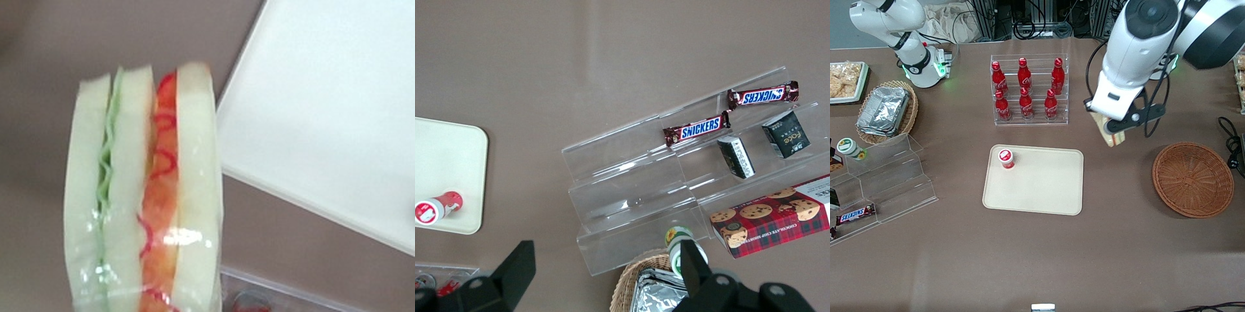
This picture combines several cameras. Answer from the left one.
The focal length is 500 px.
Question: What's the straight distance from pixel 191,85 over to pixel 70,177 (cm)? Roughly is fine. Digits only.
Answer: 6

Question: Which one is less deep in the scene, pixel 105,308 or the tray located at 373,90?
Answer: pixel 105,308

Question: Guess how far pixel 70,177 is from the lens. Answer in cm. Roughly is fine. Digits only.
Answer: 17

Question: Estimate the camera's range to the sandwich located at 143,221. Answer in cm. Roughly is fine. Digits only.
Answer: 15

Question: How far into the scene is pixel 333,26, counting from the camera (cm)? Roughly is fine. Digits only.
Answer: 52

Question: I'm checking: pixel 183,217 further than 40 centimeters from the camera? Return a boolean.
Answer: False

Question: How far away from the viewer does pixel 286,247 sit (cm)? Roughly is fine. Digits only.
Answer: 60

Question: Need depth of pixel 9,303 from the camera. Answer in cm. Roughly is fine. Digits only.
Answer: 64

